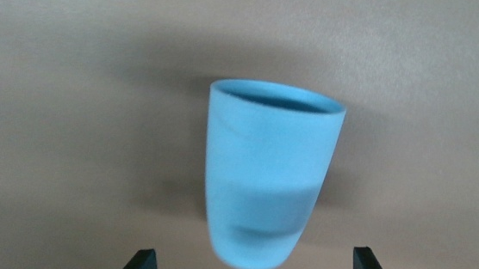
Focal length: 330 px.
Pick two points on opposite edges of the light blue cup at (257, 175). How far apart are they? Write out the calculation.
True size ≈ 6.7 cm
Opposite edges: (206, 167), (320, 186)
Apparent size = √((320 - 206)² + (186 - 167)²) = 116 px
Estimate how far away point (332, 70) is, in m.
0.220
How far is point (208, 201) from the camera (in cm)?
20.1
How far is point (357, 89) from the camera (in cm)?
22.2
